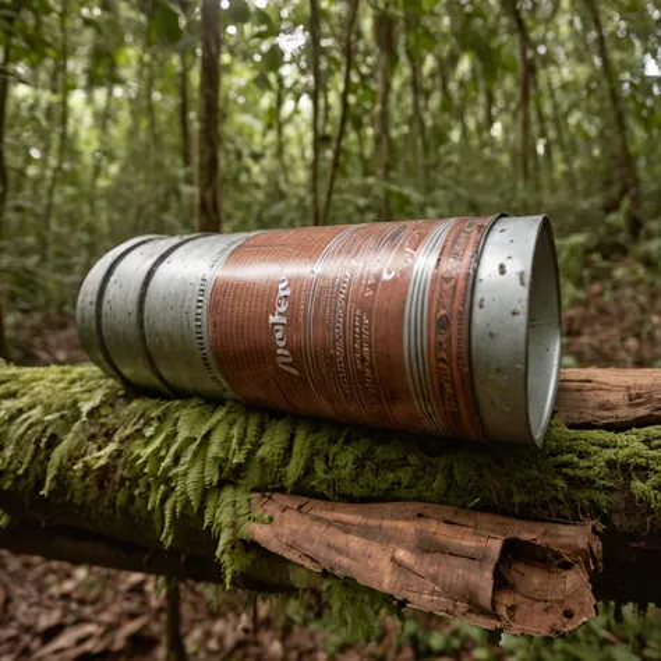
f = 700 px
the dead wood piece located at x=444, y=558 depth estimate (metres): 0.321
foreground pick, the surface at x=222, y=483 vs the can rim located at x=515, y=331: can rim located at x=515, y=331
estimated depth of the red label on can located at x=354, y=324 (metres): 0.337
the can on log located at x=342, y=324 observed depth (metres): 0.341
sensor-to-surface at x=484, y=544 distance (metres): 0.318
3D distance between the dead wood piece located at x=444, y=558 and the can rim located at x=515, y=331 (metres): 0.110
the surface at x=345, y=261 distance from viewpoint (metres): 0.352
